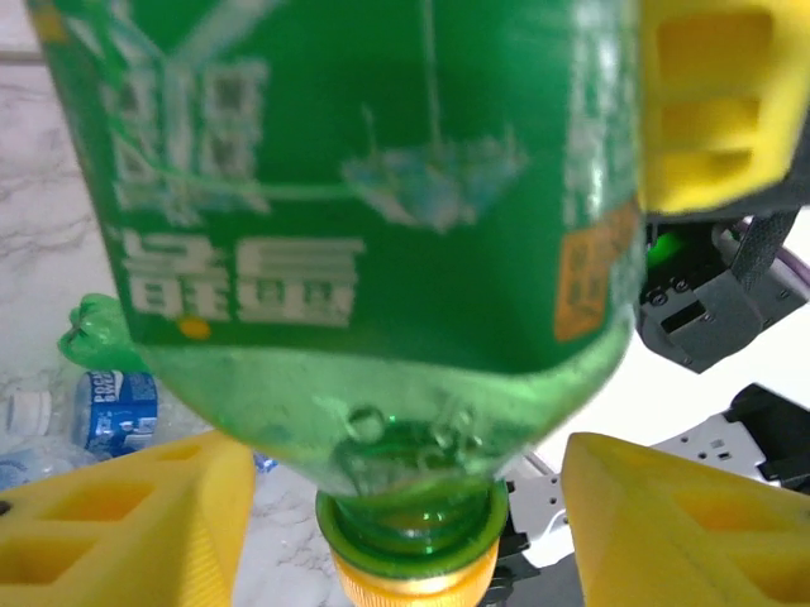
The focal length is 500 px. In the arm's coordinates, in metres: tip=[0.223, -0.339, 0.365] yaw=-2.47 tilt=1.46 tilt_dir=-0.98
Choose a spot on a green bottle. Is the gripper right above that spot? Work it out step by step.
Green bottle: pixel (370, 218)
Where the gripper would land: (408, 455)
Offset right in the image ≈ -0.041 m
Offset up in the image ≈ -0.022 m (measured parallel to the ground, though from here the point appears above the landing spot)
Image right, in the arm's axes = (cos(yaw), sin(yaw)) = (cos(-2.47), sin(-2.47)) = (-0.783, -0.622)
Image up, in the arm's axes = (-sin(yaw), cos(yaw)) = (0.622, -0.783)
Move = offset right × image right + offset up × image up = -0.041 × (-0.783, -0.622) + (-0.022) × (0.622, -0.783) = (0.018, 0.043) m
New position = tip + move = (0.223, -0.339) + (0.018, 0.043) = (0.241, -0.296) m
Length of the move = √(0.018² + 0.043²) = 0.047 m
Lined up (within 0.02 m)? 0.047 ≥ 0.02, so no
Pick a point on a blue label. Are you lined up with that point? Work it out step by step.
Blue label: pixel (122, 397)
Where the gripper would land: (408, 455)
Offset right in the image ≈ -0.055 m
Offset up in the image ≈ 0.187 m
Image right, in the arm's axes = (cos(yaw), sin(yaw)) = (cos(-2.47), sin(-2.47)) = (-0.783, -0.622)
Image up, in the arm's axes = (-sin(yaw), cos(yaw)) = (0.622, -0.783)
Move = offset right × image right + offset up × image up = -0.055 × (-0.783, -0.622) + 0.187 × (0.622, -0.783) = (0.159, -0.112) m
New position = tip + move = (0.223, -0.339) + (0.159, -0.112) = (0.382, -0.451) m
Length of the move = √(0.159² + (-0.112)²) = 0.194 m
Lined up (within 0.02 m)? 0.194 ≥ 0.02, so no
